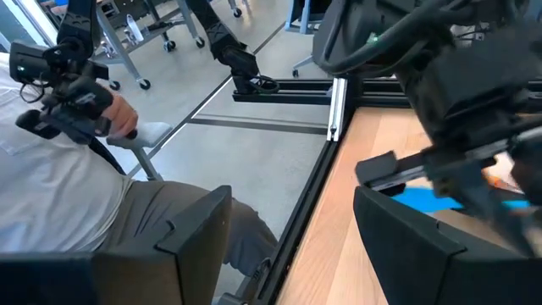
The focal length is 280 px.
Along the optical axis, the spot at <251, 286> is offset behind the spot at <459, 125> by 0.094 metres.
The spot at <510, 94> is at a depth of 0.164 metres.
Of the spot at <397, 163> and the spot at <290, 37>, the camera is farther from the spot at <290, 37>.
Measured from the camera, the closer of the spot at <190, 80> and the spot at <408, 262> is the spot at <408, 262>.
